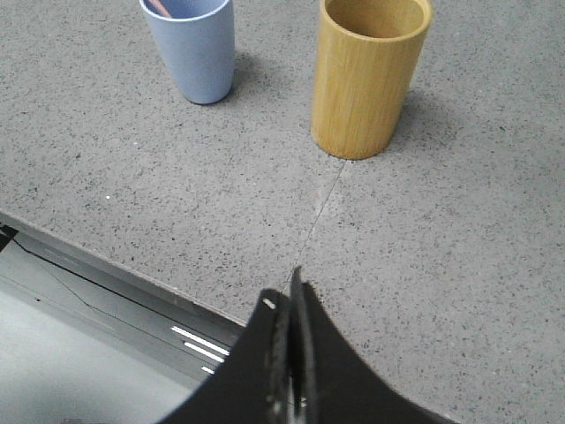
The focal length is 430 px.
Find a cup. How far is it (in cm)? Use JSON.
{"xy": [369, 39], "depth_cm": 29.8}
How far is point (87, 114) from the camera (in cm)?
44.2
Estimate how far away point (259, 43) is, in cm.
50.0
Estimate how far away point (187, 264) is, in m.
0.351
